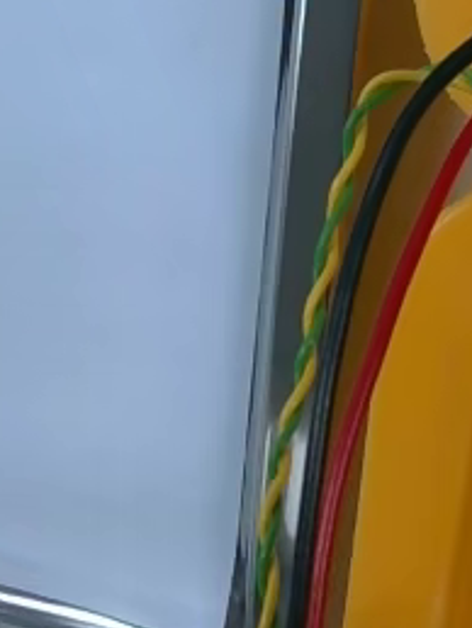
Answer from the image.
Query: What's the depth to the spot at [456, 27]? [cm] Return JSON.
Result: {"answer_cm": 13.5}
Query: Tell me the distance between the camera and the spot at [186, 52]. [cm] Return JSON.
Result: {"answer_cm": 21.2}
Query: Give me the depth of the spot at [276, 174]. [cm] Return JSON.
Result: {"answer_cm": 20.8}
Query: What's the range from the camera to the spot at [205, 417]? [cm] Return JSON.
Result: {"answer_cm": 22.8}
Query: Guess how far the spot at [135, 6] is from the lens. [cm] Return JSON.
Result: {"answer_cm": 21.3}
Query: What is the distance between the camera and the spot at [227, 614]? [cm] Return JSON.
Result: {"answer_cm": 23.4}
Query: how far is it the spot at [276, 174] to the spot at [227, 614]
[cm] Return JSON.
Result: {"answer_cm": 10.8}
